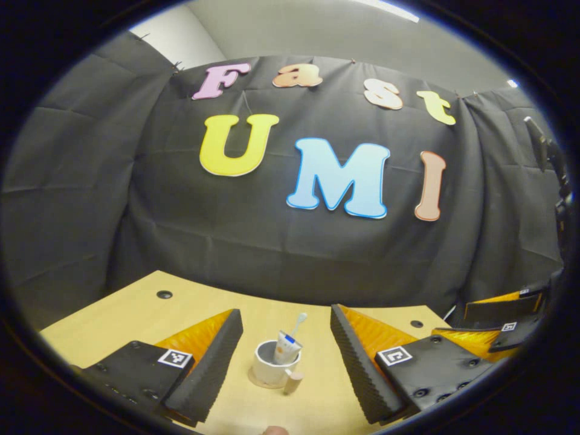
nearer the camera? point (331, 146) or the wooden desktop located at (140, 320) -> wooden desktop located at (140, 320)
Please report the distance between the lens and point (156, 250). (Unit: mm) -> 818
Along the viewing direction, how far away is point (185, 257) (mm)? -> 811
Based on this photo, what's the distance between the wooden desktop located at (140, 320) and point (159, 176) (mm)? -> 807
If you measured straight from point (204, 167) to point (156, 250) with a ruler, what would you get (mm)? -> 550
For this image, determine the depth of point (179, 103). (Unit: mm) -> 866
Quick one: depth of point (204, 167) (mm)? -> 835
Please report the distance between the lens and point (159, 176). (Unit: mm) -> 837
